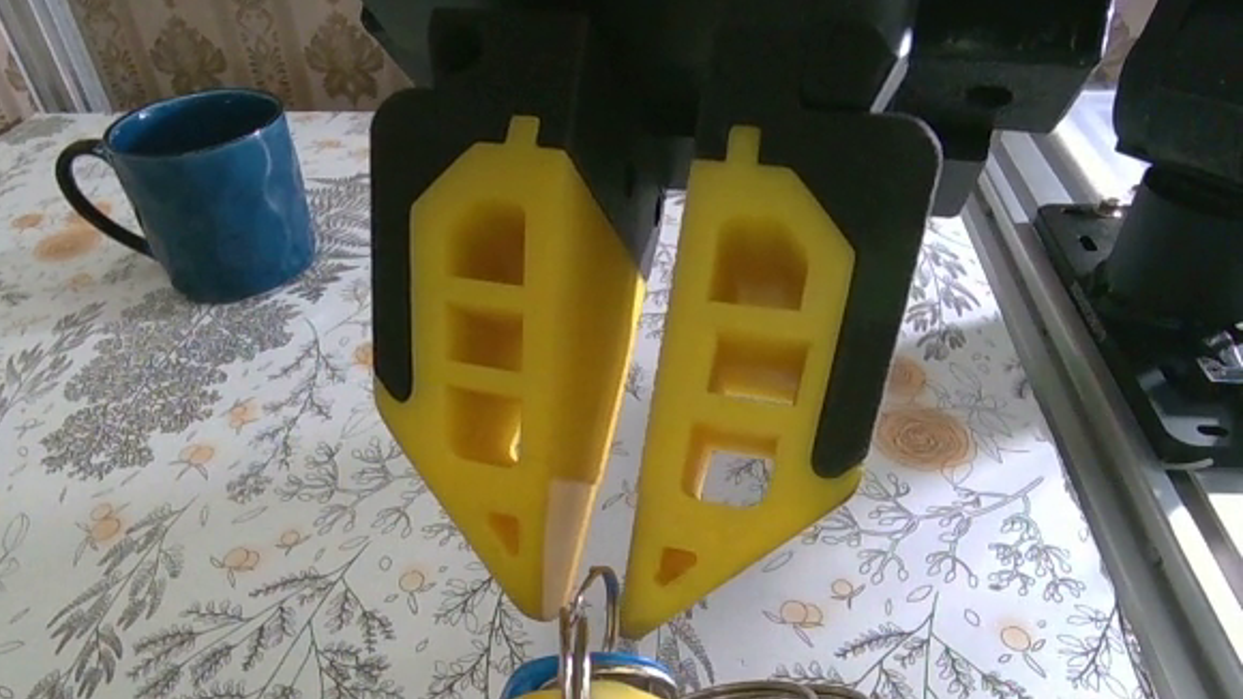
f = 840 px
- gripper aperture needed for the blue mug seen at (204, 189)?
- 11.6 cm
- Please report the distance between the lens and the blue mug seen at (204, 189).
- 39.9 cm
